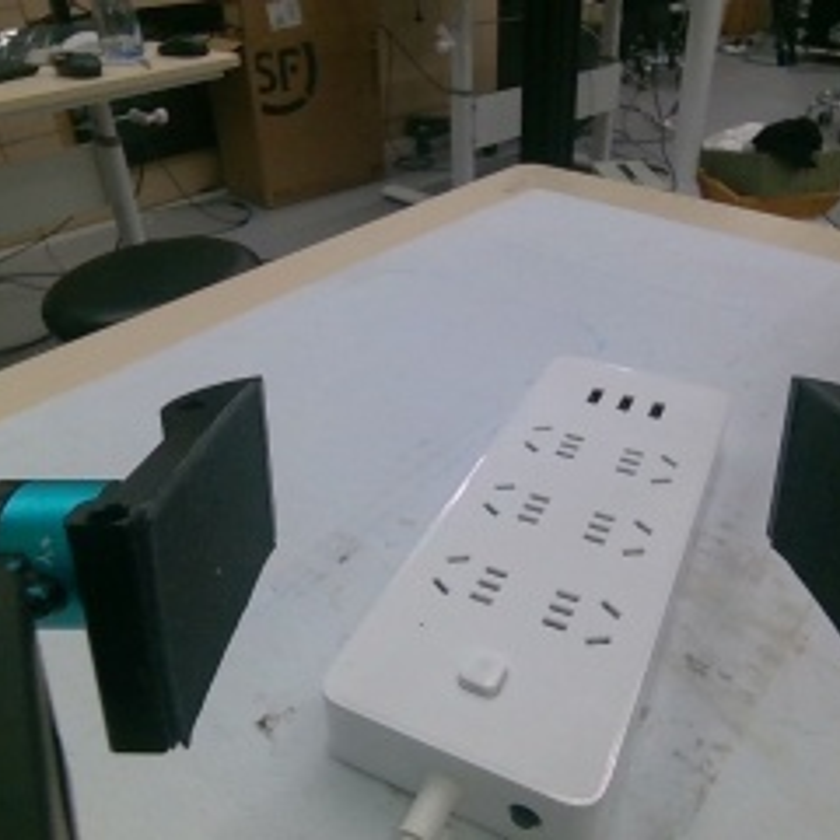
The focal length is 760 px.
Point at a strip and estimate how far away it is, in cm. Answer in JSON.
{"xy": [537, 579], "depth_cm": 25.5}
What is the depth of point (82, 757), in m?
0.236
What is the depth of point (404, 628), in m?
0.238
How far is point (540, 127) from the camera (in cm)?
151.4
